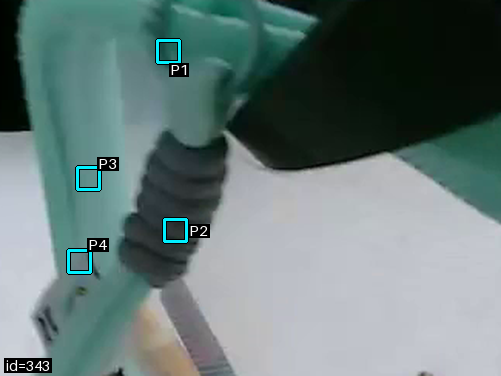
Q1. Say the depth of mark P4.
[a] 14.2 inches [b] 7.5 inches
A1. b

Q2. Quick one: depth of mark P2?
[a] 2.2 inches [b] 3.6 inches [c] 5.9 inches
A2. c

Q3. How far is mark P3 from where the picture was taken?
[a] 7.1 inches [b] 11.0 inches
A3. a

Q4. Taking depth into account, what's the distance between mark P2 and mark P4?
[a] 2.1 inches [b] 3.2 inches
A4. a

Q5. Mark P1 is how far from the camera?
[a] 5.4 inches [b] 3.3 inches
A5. a

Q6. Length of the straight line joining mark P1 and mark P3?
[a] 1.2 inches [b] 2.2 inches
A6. b

